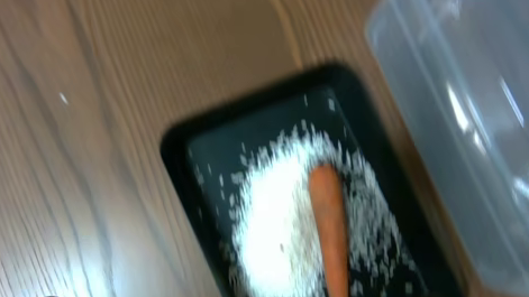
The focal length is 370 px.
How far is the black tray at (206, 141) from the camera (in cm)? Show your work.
Actual size ≈ 20.2 cm
Opposite edges: (215, 282), (413, 195)
Size in the image = √((413 − 215)² + (282 − 195)²) = 216 px
Distance = focal length × actual size ÷ size in the image = 370 × 20.2 ÷ 216 = 34.6 cm
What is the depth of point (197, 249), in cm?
33.8
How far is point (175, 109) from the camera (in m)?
0.35
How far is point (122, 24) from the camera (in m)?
0.36
